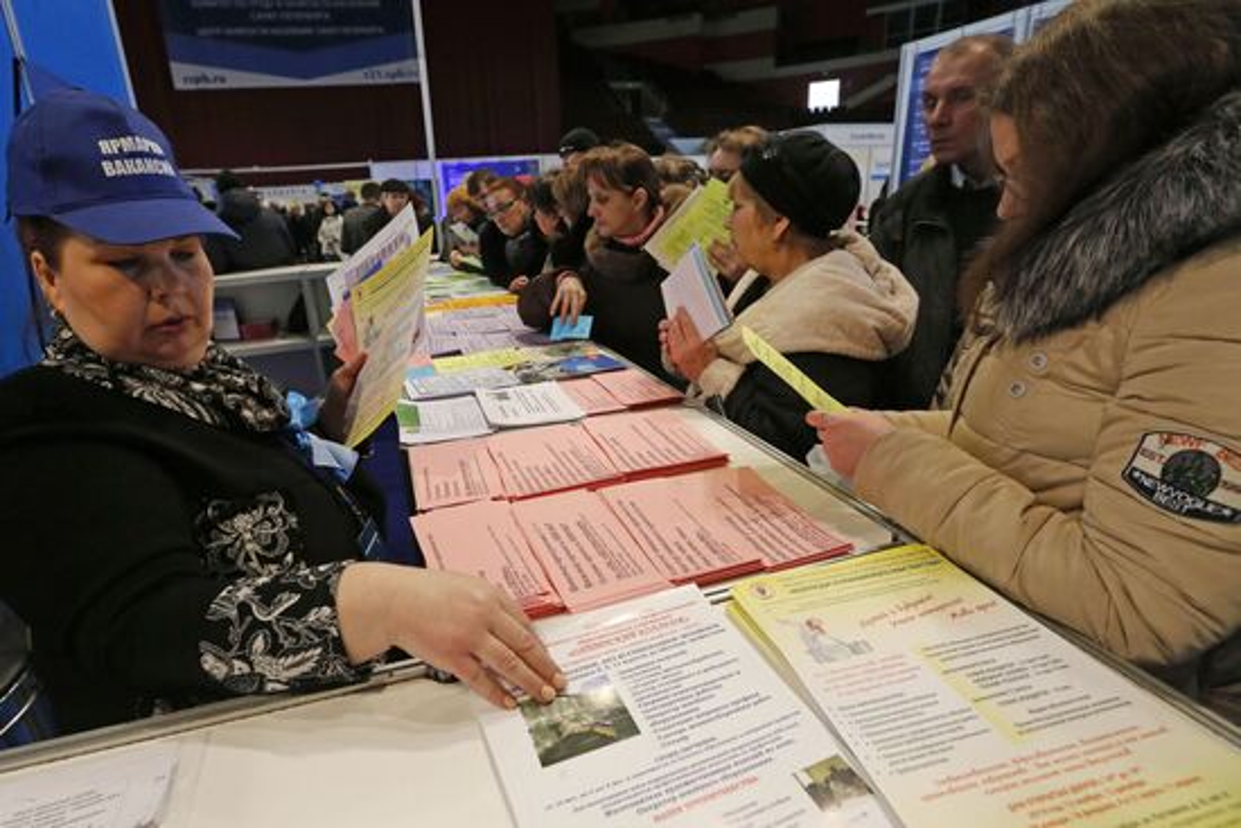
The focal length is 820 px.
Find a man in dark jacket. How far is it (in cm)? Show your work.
Location: (944, 210)
Edge pixels: (908, 404), (975, 39)
Span in pixels = √((975 − 908)² + (404 − 39)²) = 371 px
Actual span ≈ 75.9 cm
Depth = focal length × actual span / span in pixels = 820 × 75.9 / 371 = 167.8 cm
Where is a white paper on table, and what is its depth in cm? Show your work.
Location: (529, 404)
Edge pixels: (479, 402), (581, 407)
Span in pixels = √((581 − 479)² + (407 − 402)²) = 102 px
Actual span ≈ 17.0 cm
Depth = focal length × actual span / span in pixels = 820 × 17.0 / 102 = 136.7 cm
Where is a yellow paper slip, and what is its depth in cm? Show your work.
Location: (788, 373)
Edge pixels: (741, 332), (847, 409)
Span in pixels = √((847 − 741)² + (409 − 332)²) = 131 px
Actual span ≈ 15.3 cm
Depth = focal length × actual span / span in pixels = 820 × 15.3 / 131 = 95.8 cm
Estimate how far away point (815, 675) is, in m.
0.70
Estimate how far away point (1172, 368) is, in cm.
66.1
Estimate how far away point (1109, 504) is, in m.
0.69
